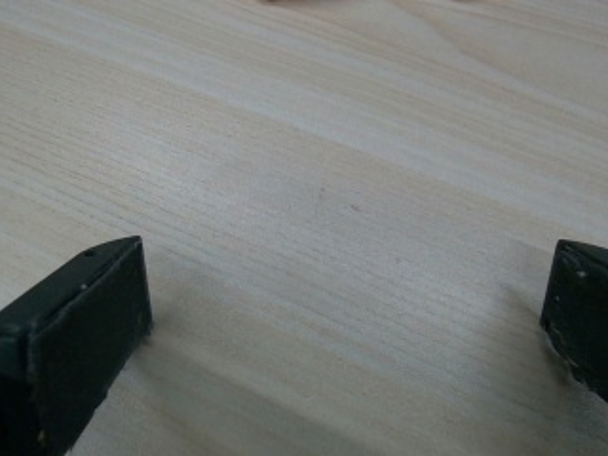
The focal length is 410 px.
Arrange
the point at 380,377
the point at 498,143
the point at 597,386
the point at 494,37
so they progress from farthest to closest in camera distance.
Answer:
the point at 494,37 > the point at 498,143 > the point at 380,377 > the point at 597,386

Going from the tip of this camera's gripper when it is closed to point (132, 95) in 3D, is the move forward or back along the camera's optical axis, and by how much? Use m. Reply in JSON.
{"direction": "forward", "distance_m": 0.019}

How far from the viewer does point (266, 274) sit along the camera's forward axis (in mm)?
104

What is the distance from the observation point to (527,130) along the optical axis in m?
0.123

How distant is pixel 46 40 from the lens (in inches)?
5.64

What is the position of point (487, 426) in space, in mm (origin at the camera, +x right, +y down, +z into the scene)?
(39, 43, 88)

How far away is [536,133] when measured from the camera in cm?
12.3

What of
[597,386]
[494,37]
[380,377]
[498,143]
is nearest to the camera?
[597,386]

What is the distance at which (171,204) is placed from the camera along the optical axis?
0.113 metres

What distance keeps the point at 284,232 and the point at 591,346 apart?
0.230 feet

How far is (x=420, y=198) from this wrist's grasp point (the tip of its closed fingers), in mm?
26

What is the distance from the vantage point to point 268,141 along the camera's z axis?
12.2cm

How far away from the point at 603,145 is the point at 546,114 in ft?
0.060

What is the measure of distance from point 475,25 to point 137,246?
0.447 ft

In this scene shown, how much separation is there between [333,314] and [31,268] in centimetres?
7.7

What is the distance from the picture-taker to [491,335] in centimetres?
9.6

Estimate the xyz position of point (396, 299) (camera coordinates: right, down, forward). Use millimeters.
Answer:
(22, 17, 100)

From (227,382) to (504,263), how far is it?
0.074m

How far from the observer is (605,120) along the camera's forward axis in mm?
125

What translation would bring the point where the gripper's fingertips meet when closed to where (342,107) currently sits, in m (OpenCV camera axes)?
(0.002, -0.044, 0.016)

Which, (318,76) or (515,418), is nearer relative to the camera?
(515,418)

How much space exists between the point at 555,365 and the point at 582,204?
4.6 cm

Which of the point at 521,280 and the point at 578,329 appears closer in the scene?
the point at 578,329

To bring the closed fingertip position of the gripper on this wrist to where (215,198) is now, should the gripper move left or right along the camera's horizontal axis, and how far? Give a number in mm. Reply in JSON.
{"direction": "left", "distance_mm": 34}

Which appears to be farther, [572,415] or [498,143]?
[498,143]

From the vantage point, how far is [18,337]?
52mm

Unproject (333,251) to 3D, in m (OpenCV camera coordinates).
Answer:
(0.008, 0.006, 0.106)
